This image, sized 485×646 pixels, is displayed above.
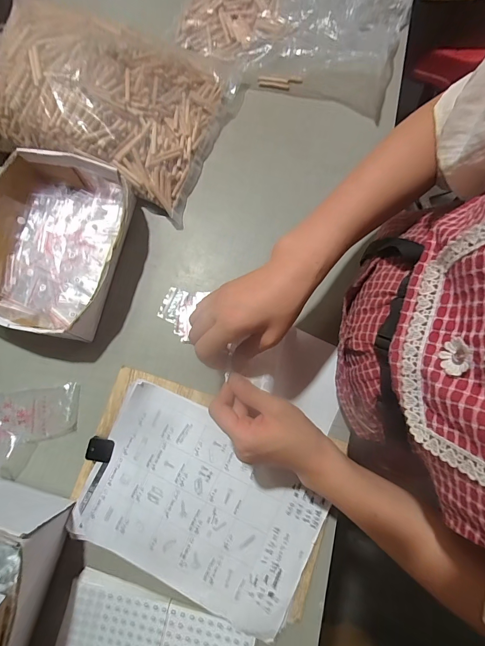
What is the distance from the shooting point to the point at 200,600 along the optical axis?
373mm

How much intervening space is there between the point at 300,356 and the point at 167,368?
0.607 feet

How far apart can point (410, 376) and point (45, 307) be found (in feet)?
1.52

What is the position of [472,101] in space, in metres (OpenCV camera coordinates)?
(0.179, -0.171, 0.263)

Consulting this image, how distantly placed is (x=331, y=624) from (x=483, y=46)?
5.652 ft

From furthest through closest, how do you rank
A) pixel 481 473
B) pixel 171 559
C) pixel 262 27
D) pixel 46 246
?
pixel 262 27
pixel 46 246
pixel 171 559
pixel 481 473

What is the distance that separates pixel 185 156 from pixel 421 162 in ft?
1.06

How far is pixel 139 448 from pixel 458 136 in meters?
0.47

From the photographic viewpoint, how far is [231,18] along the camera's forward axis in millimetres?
565

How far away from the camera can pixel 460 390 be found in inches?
8.52

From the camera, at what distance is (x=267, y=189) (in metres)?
0.51

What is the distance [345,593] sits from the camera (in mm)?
1043

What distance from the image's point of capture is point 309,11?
52.8cm

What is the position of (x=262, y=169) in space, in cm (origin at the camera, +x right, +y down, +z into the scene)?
(3.1, -23.8, 51.5)

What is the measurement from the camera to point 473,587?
284mm

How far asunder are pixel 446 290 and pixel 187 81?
0.50 m

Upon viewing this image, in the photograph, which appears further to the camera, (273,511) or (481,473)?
(273,511)

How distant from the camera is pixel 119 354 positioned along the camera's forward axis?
0.45m

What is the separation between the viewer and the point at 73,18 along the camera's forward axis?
1.556 ft

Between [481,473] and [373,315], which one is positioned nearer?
[481,473]

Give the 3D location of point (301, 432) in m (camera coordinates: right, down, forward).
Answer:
(0.058, 0.108, 0.312)

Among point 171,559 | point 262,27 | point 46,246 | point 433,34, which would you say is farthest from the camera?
point 433,34

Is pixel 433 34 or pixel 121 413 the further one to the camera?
pixel 433 34
